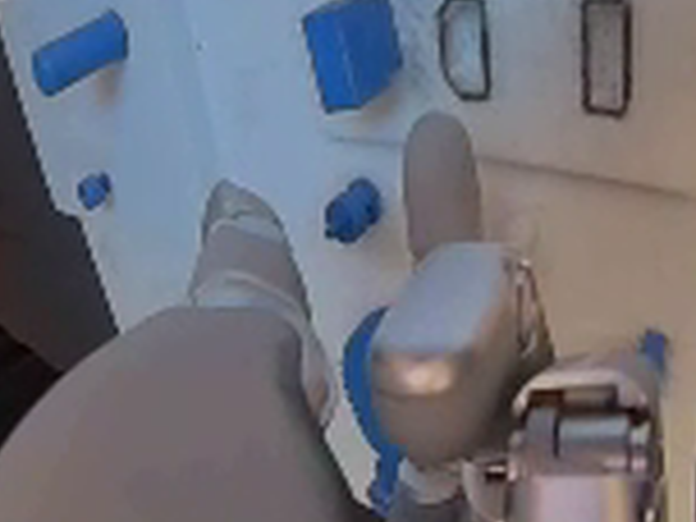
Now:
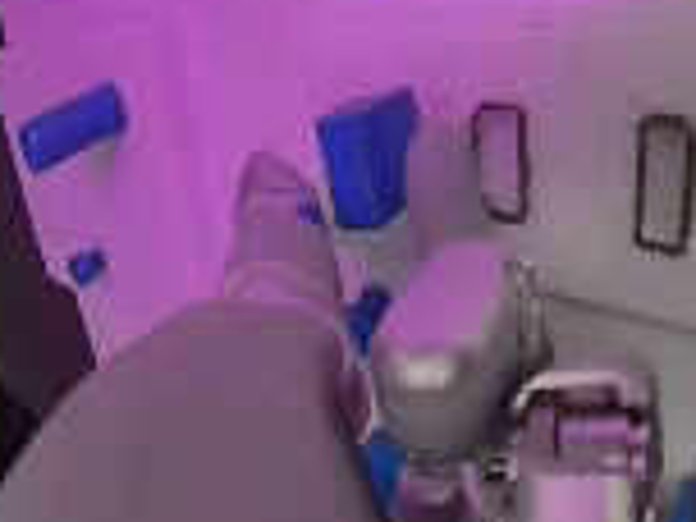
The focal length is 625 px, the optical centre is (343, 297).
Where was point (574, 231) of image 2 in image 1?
[531, 103]
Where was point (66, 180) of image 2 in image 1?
[74, 106]
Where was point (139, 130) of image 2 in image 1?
[140, 54]
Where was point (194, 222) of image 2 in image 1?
[193, 134]
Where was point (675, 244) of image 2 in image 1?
[619, 108]
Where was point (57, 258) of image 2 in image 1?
[65, 187]
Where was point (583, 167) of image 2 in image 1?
[537, 45]
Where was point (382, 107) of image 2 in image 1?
[360, 4]
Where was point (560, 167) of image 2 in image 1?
[516, 46]
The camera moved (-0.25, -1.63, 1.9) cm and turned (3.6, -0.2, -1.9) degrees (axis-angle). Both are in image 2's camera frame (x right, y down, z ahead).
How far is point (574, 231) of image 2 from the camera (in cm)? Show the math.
In image 1: (531, 103)
Lens distortion: too large to triangulate
Depth ≈ 13.7 cm
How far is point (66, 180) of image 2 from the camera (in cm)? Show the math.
In image 1: (74, 106)
Lens distortion: too large to triangulate
Depth ≈ 26.3 cm
